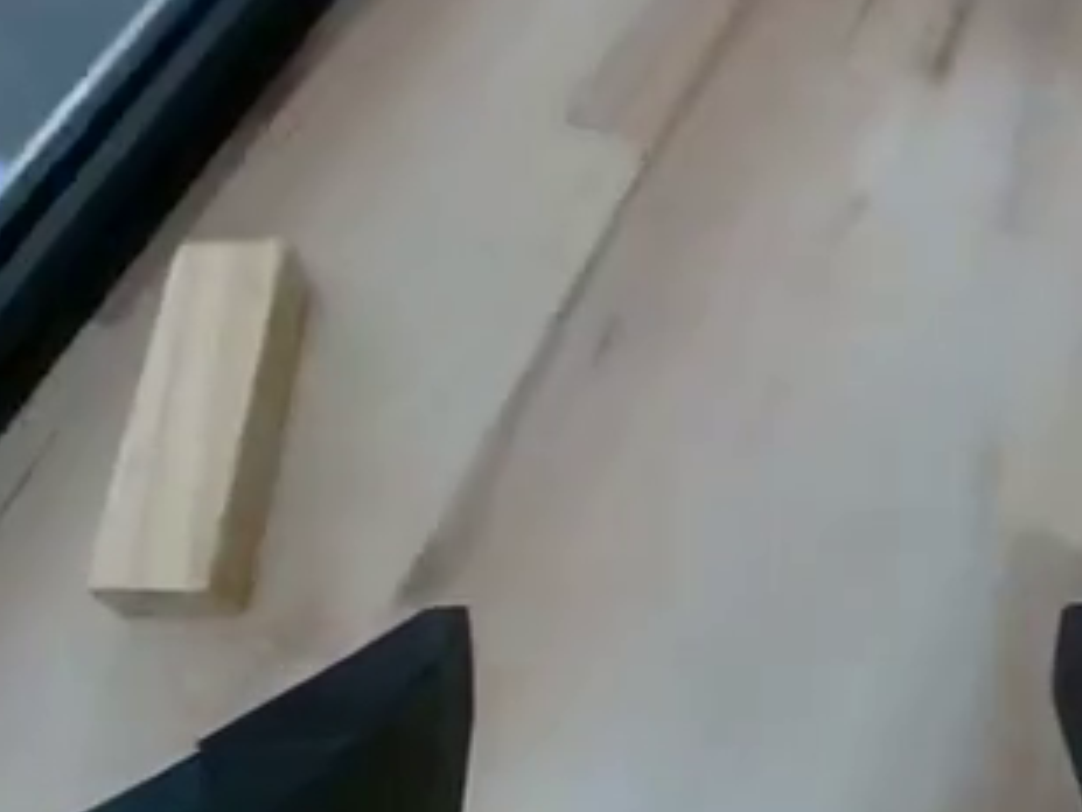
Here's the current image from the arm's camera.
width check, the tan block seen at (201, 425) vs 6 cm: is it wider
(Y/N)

N.

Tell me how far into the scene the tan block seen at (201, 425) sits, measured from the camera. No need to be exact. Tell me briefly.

In camera coordinates, the tan block seen at (201, 425) has a depth of 0.22 m.

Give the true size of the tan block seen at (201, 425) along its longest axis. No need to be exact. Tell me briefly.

The estimated length of the tan block seen at (201, 425) is 0.08 m.

